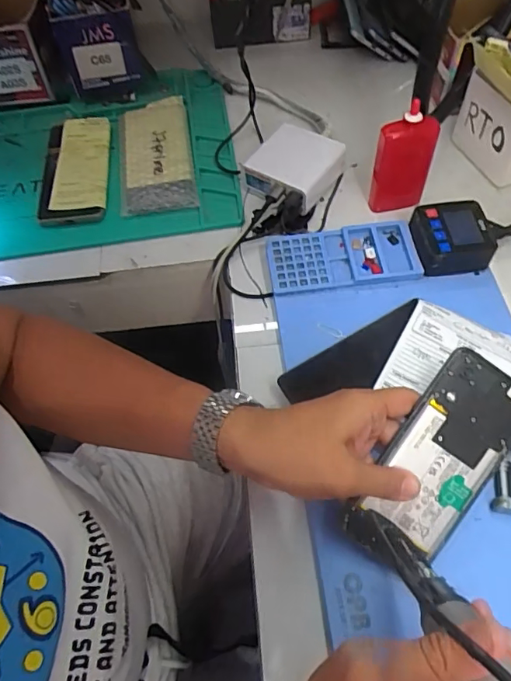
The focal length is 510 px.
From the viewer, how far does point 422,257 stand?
0.498 m

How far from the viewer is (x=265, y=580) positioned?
1.296ft

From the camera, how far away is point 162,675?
507 millimetres

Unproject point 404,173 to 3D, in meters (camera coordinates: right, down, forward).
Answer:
(0.154, -0.173, 0.529)

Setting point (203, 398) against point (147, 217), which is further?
point (147, 217)

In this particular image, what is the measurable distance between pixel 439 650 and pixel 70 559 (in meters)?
0.263

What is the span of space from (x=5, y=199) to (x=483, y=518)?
617 mm

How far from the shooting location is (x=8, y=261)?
0.563m

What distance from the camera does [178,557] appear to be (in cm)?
58.2

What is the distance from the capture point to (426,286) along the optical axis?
0.506 metres

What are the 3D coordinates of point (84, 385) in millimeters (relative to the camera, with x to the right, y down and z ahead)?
(-135, 36, 402)

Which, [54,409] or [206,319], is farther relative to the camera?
[206,319]

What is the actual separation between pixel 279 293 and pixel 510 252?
0.246 m

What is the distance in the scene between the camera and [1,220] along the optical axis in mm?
603

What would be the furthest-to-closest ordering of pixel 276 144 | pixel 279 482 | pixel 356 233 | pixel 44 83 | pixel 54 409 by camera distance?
1. pixel 44 83
2. pixel 276 144
3. pixel 356 233
4. pixel 54 409
5. pixel 279 482

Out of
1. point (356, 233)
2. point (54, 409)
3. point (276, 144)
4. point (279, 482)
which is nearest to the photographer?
point (279, 482)

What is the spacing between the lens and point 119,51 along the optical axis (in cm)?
65.8

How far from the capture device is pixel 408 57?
2.280 ft

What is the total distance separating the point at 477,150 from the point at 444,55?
0.119 metres

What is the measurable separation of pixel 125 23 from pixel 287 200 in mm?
329

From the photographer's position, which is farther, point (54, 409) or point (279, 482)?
point (54, 409)

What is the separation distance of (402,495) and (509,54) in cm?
40.1

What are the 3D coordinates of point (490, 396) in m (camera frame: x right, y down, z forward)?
(0.172, 0.041, 0.373)
